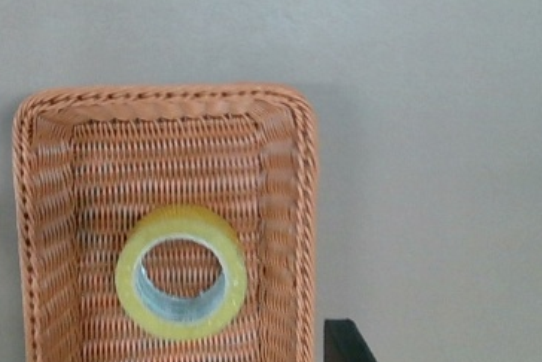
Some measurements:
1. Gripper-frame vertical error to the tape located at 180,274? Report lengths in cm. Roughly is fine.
The gripper should go 13 cm down.
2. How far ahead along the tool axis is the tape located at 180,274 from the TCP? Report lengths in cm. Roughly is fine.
36 cm ahead.
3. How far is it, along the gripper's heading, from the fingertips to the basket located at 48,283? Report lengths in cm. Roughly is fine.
About 32 cm, forward only.
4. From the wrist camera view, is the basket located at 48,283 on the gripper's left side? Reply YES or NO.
YES.
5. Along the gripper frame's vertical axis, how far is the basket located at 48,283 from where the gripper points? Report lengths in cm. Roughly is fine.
Shift 12 cm down.
